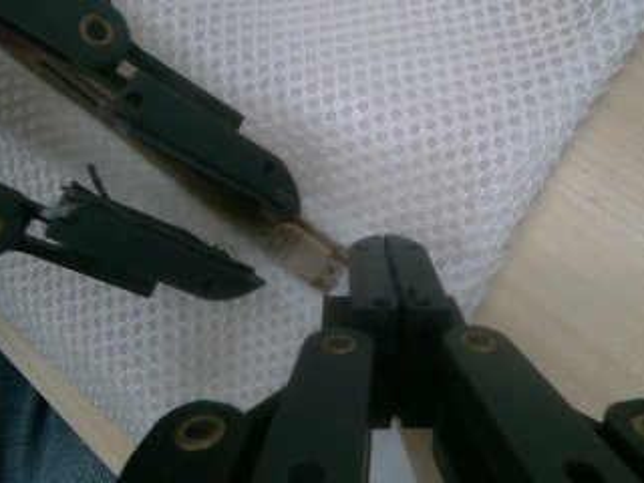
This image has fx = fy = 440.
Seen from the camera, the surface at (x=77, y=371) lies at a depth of 13 centimetres.
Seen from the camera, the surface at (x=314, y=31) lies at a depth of 13 centimetres.
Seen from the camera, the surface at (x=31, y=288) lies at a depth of 14 centimetres.
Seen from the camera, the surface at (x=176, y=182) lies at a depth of 13 centimetres.
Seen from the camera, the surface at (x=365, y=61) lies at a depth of 12 centimetres.
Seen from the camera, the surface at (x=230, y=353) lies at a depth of 12 centimetres.
